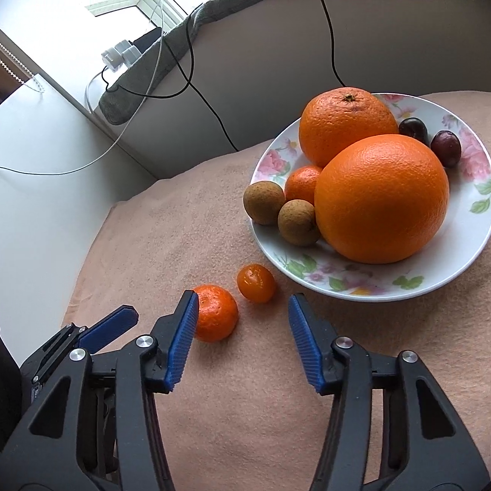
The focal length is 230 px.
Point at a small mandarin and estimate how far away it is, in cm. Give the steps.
Position in the image: (257, 283)
Edges: (241, 268), (271, 298)
Apparent size = sqrt((271 - 241)^2 + (298 - 268)^2) = 42 px
Actual size ≈ 2.8 cm
Distance = focal length * actual size / apparent size = 230 * 2.8 / 42 = 15.3 cm
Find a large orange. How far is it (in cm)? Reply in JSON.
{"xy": [382, 195], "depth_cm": 7.9}
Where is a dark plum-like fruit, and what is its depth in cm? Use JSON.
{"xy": [412, 127], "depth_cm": 11.2}
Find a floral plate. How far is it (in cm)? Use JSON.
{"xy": [317, 266], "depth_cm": 11.9}
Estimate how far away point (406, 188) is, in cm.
7.4
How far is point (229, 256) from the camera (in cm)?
19.3
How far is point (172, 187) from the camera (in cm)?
32.2
